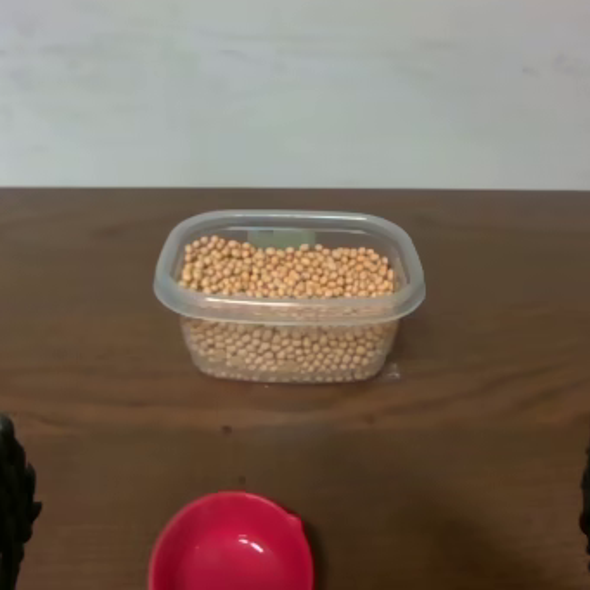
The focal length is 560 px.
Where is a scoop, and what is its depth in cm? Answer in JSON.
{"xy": [229, 545], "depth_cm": 23.8}
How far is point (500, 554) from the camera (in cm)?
25.7
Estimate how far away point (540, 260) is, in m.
0.497
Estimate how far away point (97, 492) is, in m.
0.282
